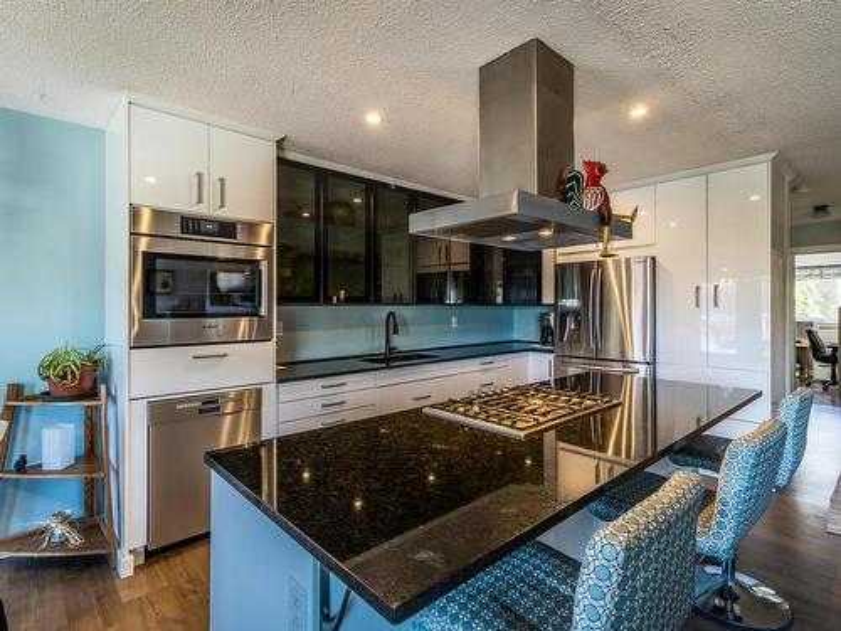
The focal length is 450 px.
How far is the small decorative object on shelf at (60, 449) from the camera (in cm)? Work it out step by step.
Endpoints: (58, 424), (58, 470)
Actual size ≈ 23.5 cm
Apparent size = 470 − 424 = 46 px
Depth = focal length × actual size ÷ apparent size = 450 × 23.5 ÷ 46 = 229.9 cm
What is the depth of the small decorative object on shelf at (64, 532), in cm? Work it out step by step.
Endpoints: (40, 538), (84, 538)
Actual size ≈ 22.2 cm
Apparent size = 84 − 40 = 44 px
Depth = focal length × actual size ÷ apparent size = 450 × 22.2 ÷ 44 = 227.0 cm
